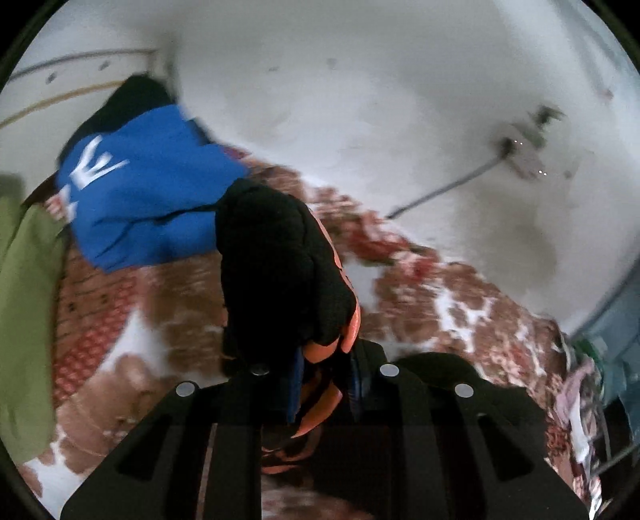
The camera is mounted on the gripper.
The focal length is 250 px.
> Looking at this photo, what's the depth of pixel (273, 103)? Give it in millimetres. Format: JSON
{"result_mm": 483}
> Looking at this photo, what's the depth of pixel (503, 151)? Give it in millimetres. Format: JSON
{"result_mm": 454}
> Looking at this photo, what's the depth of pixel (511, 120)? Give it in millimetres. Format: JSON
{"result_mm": 402}
